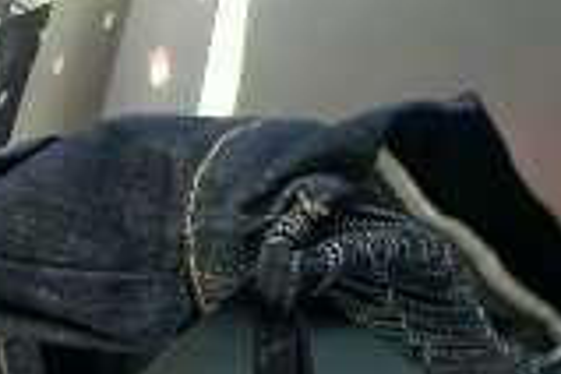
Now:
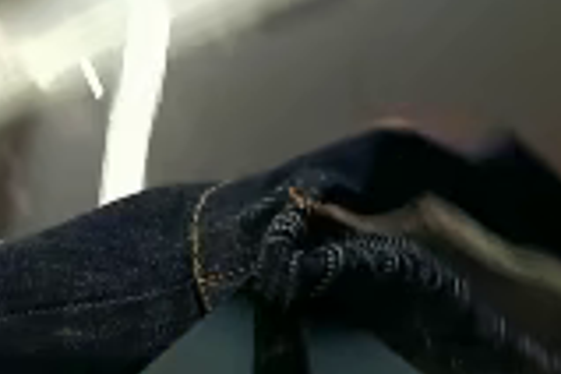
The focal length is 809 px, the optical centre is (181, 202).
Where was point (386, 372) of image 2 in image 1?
on the gripper
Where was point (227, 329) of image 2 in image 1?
on the gripper
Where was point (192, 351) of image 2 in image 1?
on the gripper
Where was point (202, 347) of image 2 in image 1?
on the gripper
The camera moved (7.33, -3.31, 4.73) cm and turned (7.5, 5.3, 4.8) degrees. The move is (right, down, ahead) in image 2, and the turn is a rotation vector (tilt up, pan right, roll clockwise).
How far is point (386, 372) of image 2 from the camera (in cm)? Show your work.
Same point in image 1: it moves with the camera, so can't triangulate
Depth ≈ 12.0 cm
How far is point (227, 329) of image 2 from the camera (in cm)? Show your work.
Same point in image 1: it moves with the camera, so can't triangulate
Depth ≈ 13.0 cm
